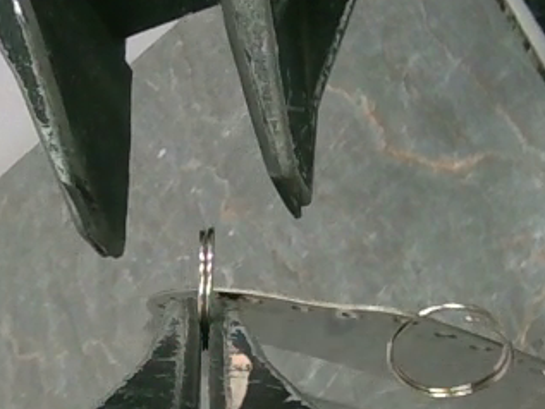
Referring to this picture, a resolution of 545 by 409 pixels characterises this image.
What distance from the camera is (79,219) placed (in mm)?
156

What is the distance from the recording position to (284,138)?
0.482 feet

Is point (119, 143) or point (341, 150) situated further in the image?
point (341, 150)

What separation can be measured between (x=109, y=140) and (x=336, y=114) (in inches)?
17.41

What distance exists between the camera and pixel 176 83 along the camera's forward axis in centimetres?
75.4

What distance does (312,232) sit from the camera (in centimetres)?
57.4

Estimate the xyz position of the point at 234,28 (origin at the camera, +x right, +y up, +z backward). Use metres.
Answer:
(-0.008, 0.034, -0.146)

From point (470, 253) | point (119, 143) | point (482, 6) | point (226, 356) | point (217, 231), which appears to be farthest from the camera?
point (217, 231)

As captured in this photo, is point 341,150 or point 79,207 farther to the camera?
point 341,150

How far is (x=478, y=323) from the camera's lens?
466 mm

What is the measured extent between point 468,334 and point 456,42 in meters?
0.22

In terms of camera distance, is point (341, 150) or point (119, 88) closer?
point (119, 88)

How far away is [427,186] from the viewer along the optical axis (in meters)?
0.53

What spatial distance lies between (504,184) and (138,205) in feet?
1.20

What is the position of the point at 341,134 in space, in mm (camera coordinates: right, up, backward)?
(53, 54, -592)

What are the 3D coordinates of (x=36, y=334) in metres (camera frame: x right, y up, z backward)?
(-0.245, -0.135, -0.752)

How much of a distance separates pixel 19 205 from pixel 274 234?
40.4cm

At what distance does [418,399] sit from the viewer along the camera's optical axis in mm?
472

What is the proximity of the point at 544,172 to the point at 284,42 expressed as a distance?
36.1cm

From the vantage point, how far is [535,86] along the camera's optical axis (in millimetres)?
502

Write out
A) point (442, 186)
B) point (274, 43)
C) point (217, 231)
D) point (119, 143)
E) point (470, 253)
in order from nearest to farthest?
point (274, 43) → point (119, 143) → point (470, 253) → point (442, 186) → point (217, 231)

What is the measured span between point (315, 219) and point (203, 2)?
1.241 feet

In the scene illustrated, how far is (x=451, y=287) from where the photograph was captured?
48.6 centimetres
